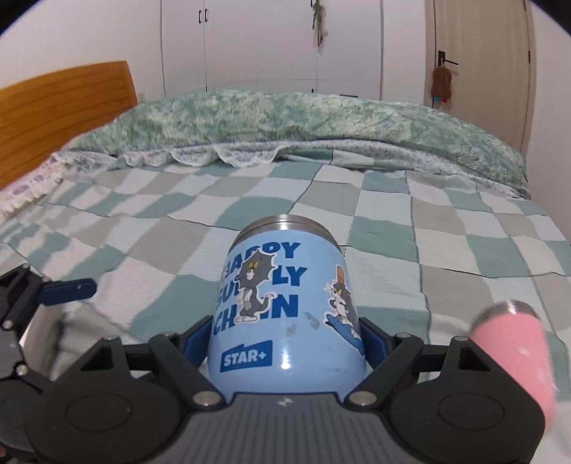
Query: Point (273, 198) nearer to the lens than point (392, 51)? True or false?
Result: True
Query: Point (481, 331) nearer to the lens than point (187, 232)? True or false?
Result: True
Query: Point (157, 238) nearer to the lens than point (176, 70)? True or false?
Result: True
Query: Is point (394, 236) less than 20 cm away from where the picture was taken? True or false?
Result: False
